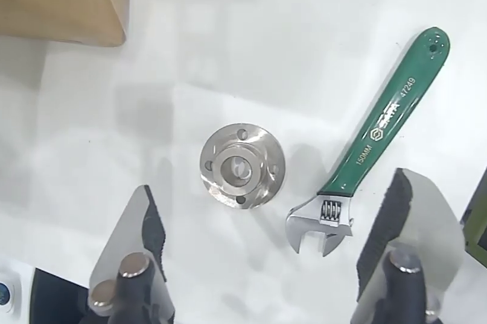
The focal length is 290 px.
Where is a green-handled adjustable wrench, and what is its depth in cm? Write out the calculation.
Location: (326, 214)
Edge pixels: (315, 231), (449, 45)
Apparent size = √((449 - 315)² + (231 - 45)²) = 229 px
True size ≈ 13.3 cm
Distance = focal length · true size / apparent size = 290 · 13.3 / 229 = 16.8 cm
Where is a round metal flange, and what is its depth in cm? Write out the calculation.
Location: (242, 161)
Edge pixels: (242, 123), (242, 208)
Apparent size = 208 - 123 = 85 px
True size ≈ 5.5 cm
Distance = focal length · true size / apparent size = 290 · 5.5 / 85 = 18.8 cm
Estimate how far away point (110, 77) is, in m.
0.193
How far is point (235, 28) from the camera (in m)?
0.175
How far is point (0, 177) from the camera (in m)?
0.222
